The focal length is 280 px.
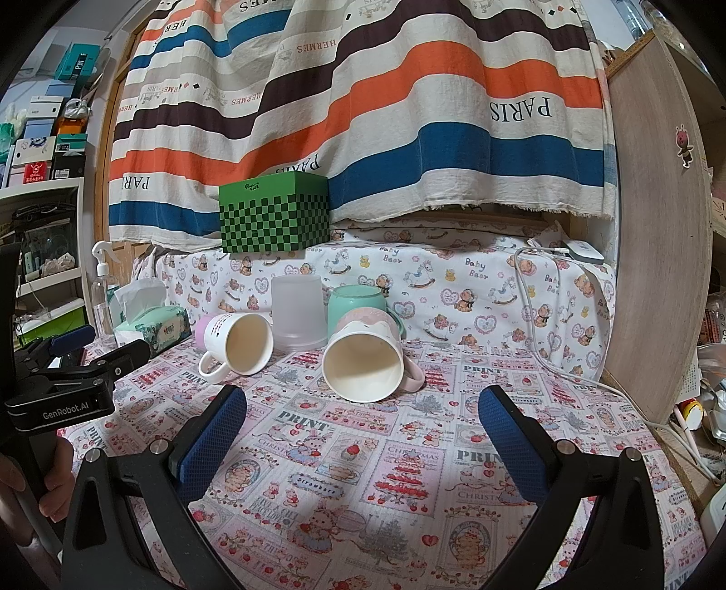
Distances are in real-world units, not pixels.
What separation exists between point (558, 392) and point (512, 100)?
0.46m

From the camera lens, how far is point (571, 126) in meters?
0.28

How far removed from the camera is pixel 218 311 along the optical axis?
1.801 feet

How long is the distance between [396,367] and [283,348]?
0.20 meters

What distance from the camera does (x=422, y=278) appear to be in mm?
420

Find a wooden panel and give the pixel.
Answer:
[654, 254]

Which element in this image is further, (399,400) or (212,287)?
(212,287)

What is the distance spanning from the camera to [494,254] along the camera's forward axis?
0.38 m

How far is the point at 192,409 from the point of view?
0.25 m

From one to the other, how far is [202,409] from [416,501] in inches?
9.33

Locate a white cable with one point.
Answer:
(534, 346)

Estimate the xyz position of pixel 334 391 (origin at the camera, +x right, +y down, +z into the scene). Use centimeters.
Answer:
(-3.1, 9.1, 28.7)

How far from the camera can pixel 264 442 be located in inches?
8.67

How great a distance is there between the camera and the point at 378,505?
16.0cm

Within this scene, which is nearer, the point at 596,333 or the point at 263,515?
the point at 263,515

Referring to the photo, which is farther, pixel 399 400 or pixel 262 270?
pixel 262 270

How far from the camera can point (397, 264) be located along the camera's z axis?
422 mm

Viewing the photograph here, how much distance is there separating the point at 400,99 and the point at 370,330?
357 mm

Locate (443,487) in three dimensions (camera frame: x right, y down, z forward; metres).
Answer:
(0.060, 0.137, 0.173)
